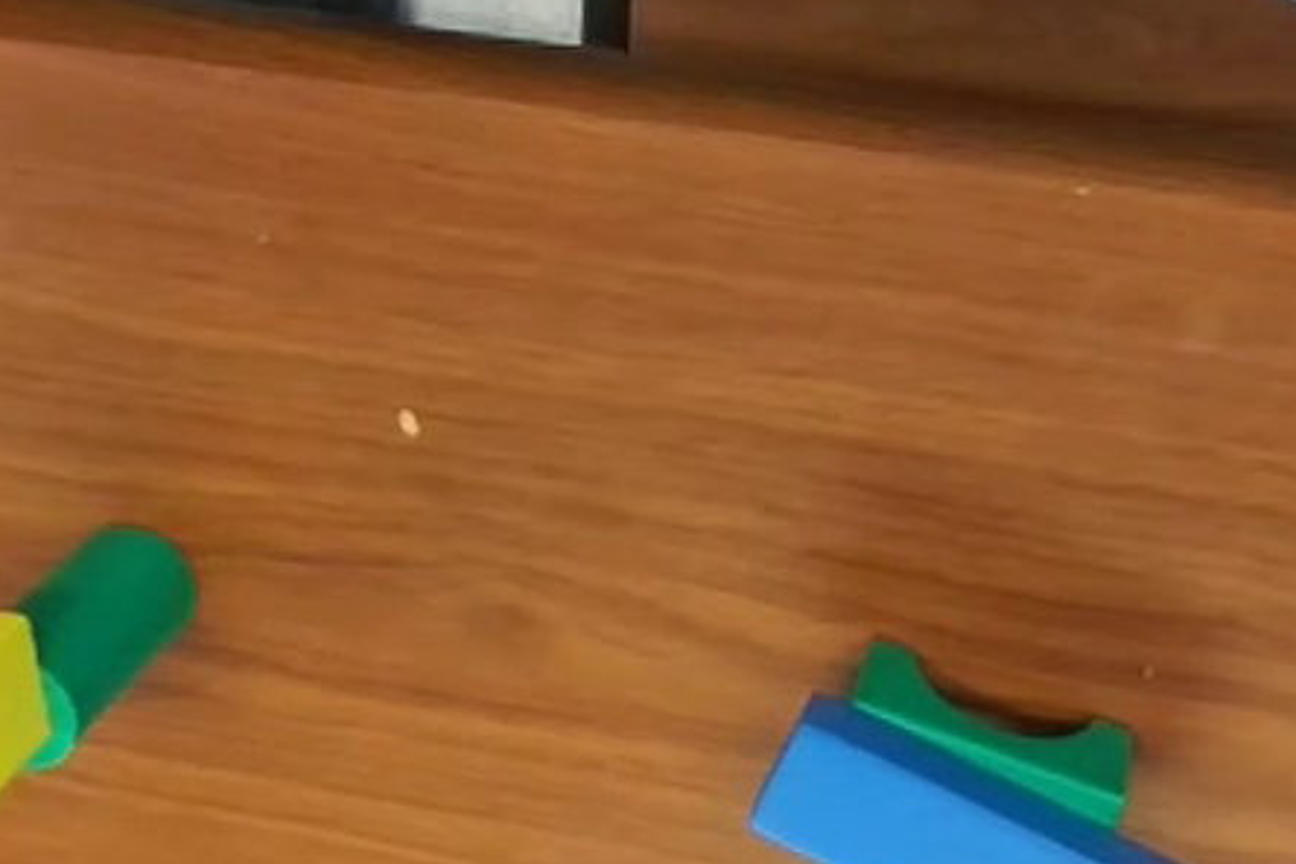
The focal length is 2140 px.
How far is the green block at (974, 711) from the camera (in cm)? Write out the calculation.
Actual span: about 6.2 cm
Edge pixels: (864, 659), (1128, 785)
Span in the image = sqrt((1128 - 864)^2 + (785 - 659)^2) = 293 px
Distance from the camera = focal length * actual span / span in the image = 2140 * 6.2 / 293 = 45.3 cm
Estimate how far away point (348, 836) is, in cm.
52.9
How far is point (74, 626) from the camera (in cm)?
45.6
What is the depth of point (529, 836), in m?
0.517
